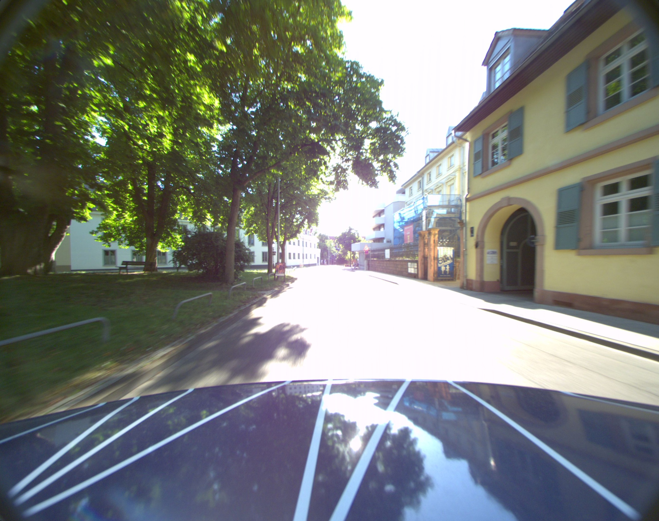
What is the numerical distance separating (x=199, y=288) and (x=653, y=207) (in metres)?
14.5

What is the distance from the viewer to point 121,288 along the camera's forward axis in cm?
943

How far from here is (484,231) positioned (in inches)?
409

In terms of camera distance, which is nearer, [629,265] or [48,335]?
[48,335]

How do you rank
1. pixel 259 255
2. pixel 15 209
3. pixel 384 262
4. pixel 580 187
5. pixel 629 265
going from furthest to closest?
pixel 259 255
pixel 384 262
pixel 15 209
pixel 580 187
pixel 629 265

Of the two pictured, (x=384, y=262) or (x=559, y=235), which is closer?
(x=559, y=235)

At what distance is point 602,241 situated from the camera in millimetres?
6343

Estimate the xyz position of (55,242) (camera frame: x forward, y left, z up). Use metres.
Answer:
(15.95, 19.01, 1.44)

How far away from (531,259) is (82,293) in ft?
57.7

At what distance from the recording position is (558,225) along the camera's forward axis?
710 centimetres

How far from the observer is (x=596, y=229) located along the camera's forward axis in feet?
21.0

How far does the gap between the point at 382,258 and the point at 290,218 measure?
459 inches

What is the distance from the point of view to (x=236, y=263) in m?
13.3

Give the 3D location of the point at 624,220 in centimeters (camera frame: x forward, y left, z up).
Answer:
(582, -740, 106)

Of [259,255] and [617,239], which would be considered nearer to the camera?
[617,239]

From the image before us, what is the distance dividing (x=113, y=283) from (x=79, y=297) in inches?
149

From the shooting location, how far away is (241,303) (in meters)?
8.12

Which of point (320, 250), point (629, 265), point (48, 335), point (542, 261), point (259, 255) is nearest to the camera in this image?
point (48, 335)

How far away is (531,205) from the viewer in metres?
8.09

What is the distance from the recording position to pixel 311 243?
6061 cm

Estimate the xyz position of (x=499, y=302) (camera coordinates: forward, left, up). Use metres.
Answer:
(8.89, -6.49, -1.51)

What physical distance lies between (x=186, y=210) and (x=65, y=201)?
45.1 feet

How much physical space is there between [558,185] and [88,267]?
1568 inches
